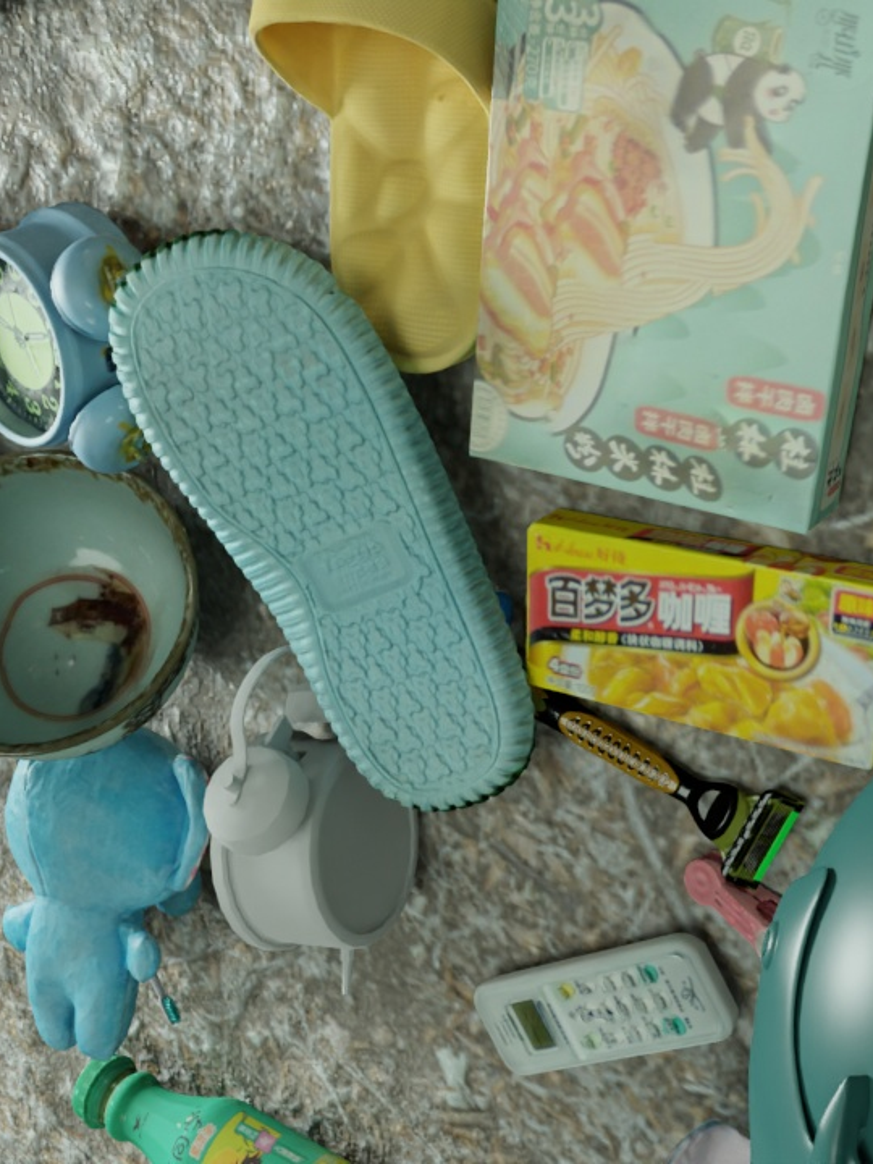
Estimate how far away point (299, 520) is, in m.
0.612
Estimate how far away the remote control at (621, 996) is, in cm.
68.9
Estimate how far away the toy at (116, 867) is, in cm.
80.4
